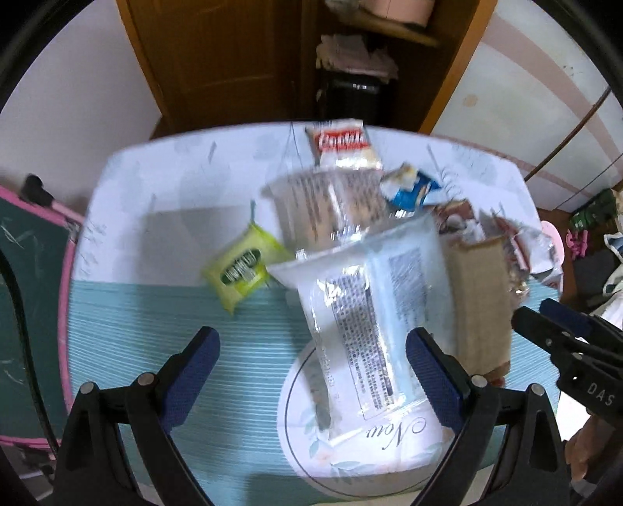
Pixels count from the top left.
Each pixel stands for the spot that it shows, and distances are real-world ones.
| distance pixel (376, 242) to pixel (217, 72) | 135 cm |
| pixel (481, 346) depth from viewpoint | 15 cm |
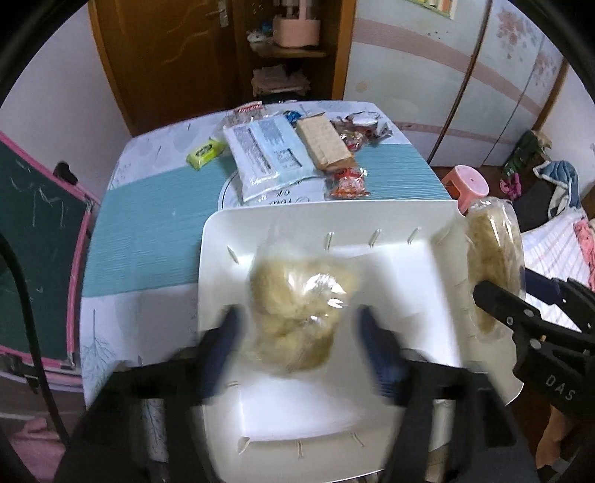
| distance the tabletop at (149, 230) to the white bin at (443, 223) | 42 cm |
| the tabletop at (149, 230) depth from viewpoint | 30 cm |
